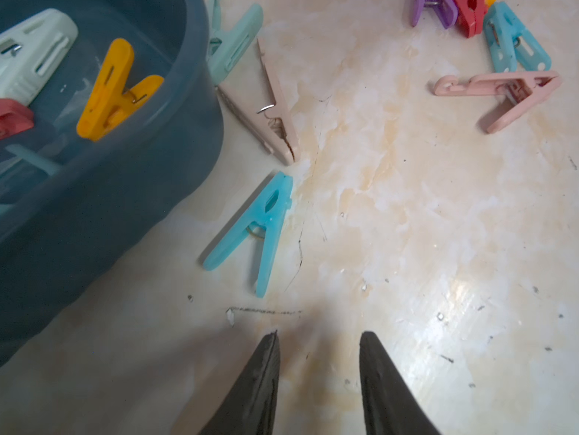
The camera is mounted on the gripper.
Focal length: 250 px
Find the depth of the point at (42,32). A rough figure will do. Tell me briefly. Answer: 6 inches from the camera.
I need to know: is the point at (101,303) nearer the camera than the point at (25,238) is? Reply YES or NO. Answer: NO
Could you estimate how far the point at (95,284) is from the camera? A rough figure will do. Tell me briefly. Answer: 5 inches.
